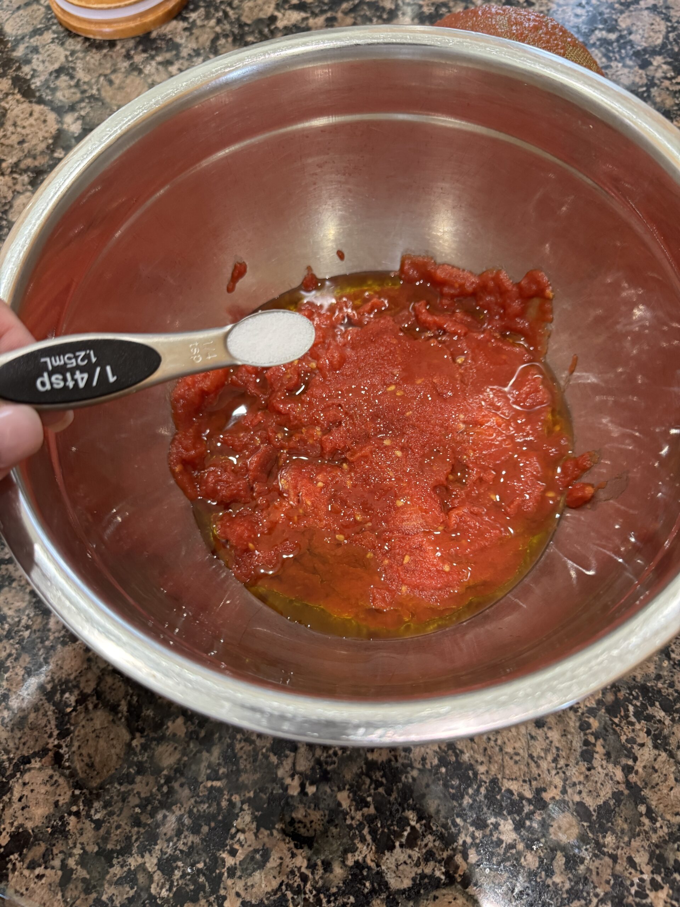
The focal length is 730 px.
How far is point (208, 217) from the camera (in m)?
0.332
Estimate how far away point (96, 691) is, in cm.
27.9
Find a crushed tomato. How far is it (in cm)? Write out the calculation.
Location: (387, 448)
Edge pixels: (213, 531), (547, 372)
Apparent size = √((547 - 213)² + (531 - 372)²) = 370 px
Physical size ≈ 17.0 cm
Depth = focal length · physical size / apparent size = 730 · 17.0 / 370 = 33.5 cm
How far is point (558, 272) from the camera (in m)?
0.338
